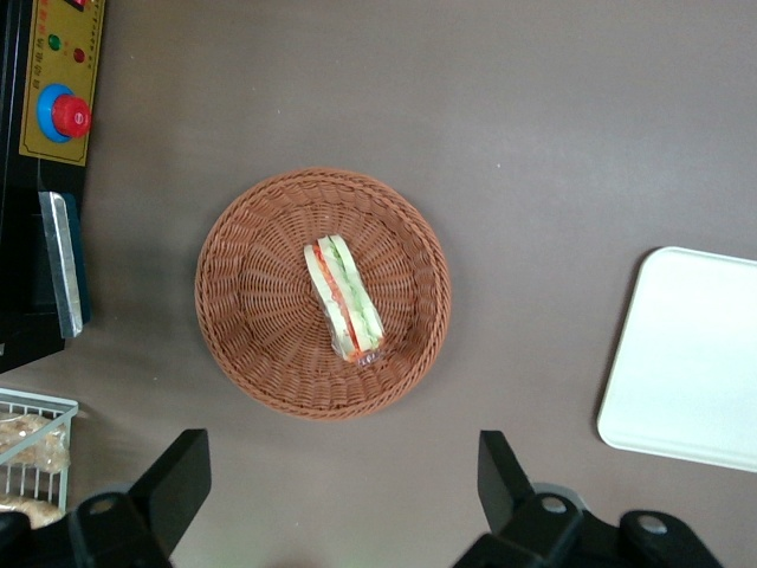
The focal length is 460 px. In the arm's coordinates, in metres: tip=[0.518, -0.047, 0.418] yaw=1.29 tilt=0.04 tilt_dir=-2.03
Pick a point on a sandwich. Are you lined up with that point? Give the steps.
Sandwich: pixel (343, 298)
Where the gripper would land: (383, 281)
Offset right in the picture ~ -0.041 m
Offset up in the picture ~ -0.008 m
Picture right, in the arm's axes = (cos(yaw), sin(yaw)) = (cos(1.29), sin(1.29)) = (0.277, 0.961)
Picture up, in the arm's axes = (-sin(yaw), cos(yaw)) = (-0.961, 0.277)
Move = offset right * picture right + offset up * picture up = -0.041 * (0.277, 0.961) + (-0.008) * (-0.961, 0.277) = (-0.004, -0.042) m
Goal = tip + move = (0.518, -0.047) + (-0.004, -0.042) = (0.514, -0.089) m
Length of the move = sqrt((-0.004)**2 + (-0.042)**2) = 0.042 m
Lined up (within 0.02 m)? 0.042 >= 0.02, so no
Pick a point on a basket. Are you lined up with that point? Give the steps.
Basket: pixel (248, 343)
Where the gripper would land: (383, 281)
Offset right in the picture ~ -0.168 m
Offset up in the picture ~ -0.077 m
Picture right, in the arm's axes = (cos(yaw), sin(yaw)) = (cos(1.29), sin(1.29)) = (0.277, 0.961)
Picture up, in the arm's axes = (-sin(yaw), cos(yaw)) = (-0.961, 0.277)
Move = offset right * picture right + offset up * picture up = -0.168 * (0.277, 0.961) + (-0.077) * (-0.961, 0.277) = (0.027, -0.183) m
Goal = tip + move = (0.518, -0.047) + (0.027, -0.183) = (0.545, -0.230) m
Length of the move = sqrt(0.027**2 + (-0.183)**2) = 0.185 m
Lined up (within 0.02 m)? 0.185 >= 0.02, so no
